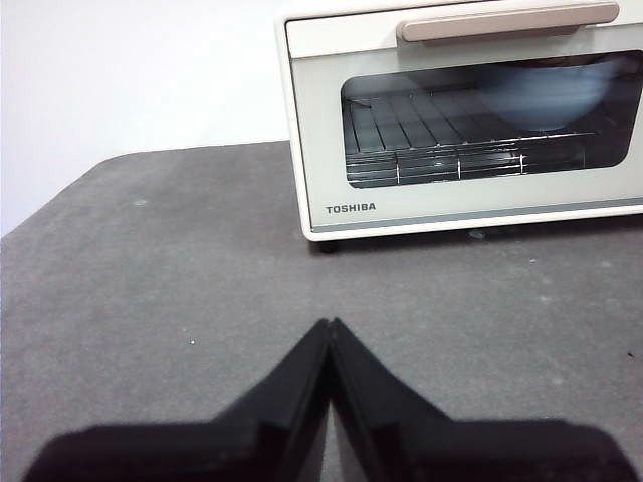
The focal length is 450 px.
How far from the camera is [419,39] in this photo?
0.985ft

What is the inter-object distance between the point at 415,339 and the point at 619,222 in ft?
0.830

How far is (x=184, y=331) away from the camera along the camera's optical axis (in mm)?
347

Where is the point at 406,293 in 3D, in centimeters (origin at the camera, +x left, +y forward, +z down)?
(-6.1, 36.2, 4.1)

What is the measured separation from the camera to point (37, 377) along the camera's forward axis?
0.320 m

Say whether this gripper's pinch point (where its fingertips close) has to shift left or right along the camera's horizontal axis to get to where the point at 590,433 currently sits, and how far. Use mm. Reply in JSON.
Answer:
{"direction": "right", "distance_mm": 31}

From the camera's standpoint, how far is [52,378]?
1.041ft

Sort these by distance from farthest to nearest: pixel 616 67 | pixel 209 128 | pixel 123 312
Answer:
pixel 209 128
pixel 123 312
pixel 616 67

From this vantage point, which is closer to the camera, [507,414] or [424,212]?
[507,414]

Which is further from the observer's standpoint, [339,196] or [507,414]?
[339,196]

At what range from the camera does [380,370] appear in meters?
0.098

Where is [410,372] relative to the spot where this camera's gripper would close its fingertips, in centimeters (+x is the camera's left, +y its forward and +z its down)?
(-5.1, 16.8, 5.4)

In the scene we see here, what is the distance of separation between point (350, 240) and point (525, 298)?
0.168 metres

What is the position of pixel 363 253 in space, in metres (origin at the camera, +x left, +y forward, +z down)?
(-0.031, 0.420, 0.011)

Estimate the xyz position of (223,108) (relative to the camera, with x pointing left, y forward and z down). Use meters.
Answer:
(0.167, 0.721, -0.210)

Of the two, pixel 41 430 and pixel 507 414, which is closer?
pixel 507 414

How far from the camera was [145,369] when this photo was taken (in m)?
0.317

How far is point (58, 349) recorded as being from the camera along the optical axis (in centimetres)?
34.3

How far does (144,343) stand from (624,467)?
33.8 cm

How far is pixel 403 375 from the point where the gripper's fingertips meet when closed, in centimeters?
18.1

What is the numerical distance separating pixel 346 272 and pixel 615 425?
8.54 inches

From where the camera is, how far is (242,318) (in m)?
0.354

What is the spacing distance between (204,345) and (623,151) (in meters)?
0.355

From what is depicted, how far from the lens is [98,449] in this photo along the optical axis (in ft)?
0.176

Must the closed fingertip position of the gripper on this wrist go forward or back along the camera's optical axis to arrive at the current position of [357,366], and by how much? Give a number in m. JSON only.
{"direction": "back", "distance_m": 0.024}

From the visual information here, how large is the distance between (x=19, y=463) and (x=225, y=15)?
0.601 m

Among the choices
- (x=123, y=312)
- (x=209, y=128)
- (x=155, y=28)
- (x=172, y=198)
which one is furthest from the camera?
(x=209, y=128)
